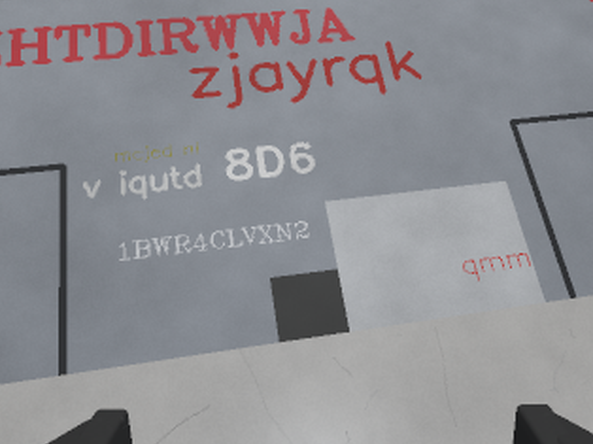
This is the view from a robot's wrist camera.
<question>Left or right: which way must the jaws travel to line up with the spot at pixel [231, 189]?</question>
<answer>left</answer>
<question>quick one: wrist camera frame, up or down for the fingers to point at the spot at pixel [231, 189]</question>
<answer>up</answer>
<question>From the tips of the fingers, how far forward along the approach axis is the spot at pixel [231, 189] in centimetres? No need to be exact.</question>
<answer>13</answer>
